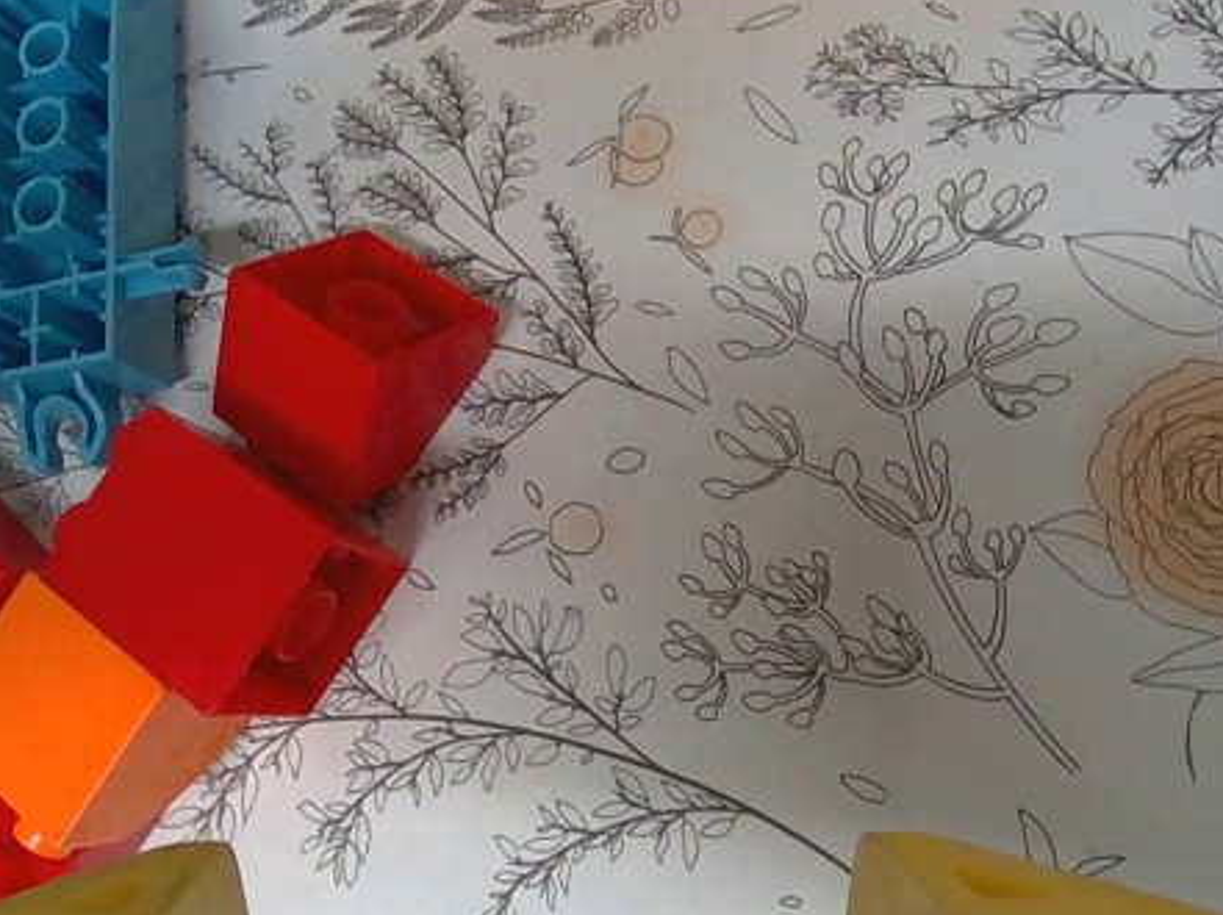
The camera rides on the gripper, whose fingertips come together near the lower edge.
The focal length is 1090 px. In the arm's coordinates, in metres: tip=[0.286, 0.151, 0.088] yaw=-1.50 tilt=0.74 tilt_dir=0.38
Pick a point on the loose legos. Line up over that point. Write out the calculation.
Loose legos: pixel (209, 564)
Spot straight below the gripper: (676, 832)
Gap right in the image ≈ -0.061 m
Gap up in the image ≈ 0.039 m
Image right, in the arm's axes = (cos(yaw), sin(yaw)) = (cos(-1.50), sin(-1.50)) = (0.071, -0.997)
Image up, in the arm's axes = (-sin(yaw), cos(yaw)) = (0.997, 0.071)
Move = gap right × image right + gap up × image up = -0.061 × (0.071, -0.997) + 0.039 × (0.997, 0.071) = (0.035, 0.064) m
New position = tip + move = (0.286, 0.151) + (0.035, 0.064) = (0.321, 0.215) m
Distance to move = √(0.035² + 0.064²) = 0.073 m
Lined up already (within 0.02 m)? 0.073 ≥ 0.02, so no
